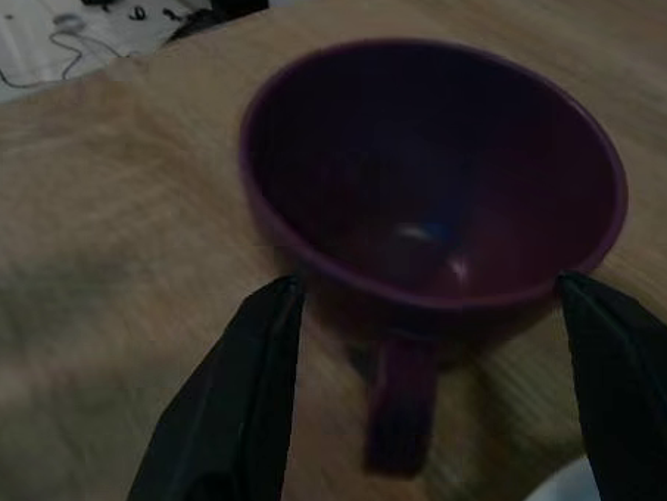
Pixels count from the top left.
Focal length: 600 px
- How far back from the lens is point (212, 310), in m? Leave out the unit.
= 0.174
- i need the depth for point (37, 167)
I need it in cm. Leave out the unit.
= 20.4
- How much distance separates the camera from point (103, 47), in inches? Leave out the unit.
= 59.5
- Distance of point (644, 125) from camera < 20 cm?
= no
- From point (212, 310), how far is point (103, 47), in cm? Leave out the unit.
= 153.6
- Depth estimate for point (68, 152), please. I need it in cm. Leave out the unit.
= 21.0
